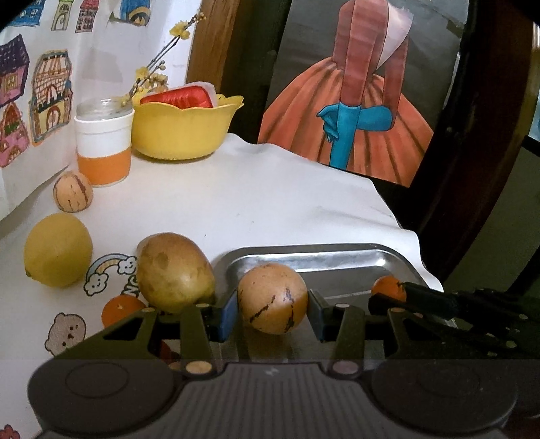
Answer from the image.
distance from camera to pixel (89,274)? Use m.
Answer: Approximately 0.165 metres
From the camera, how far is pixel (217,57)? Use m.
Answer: Approximately 0.404 metres
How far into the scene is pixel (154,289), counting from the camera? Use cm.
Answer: Approximately 13.5 centimetres
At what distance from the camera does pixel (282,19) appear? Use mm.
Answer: Approximately 501 millimetres
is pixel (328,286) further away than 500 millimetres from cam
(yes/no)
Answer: No
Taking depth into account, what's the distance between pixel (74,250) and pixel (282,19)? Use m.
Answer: Approximately 0.728 metres
